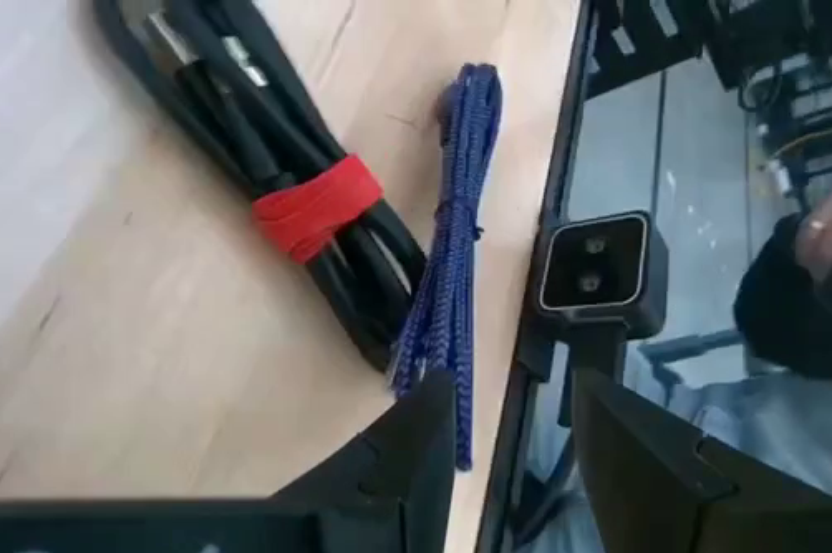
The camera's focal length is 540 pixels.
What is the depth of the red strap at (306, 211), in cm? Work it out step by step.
Real size ≈ 3.1 cm
Edge pixels: (271, 239), (366, 165)
Size in pixels = √((366 − 271)² + (239 − 165)²) = 120 px
Depth = focal length × real size / size in pixels = 540 × 3.1 / 120 = 13.9 cm
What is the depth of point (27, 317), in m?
0.104
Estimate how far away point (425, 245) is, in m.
0.193
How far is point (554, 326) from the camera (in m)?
0.224
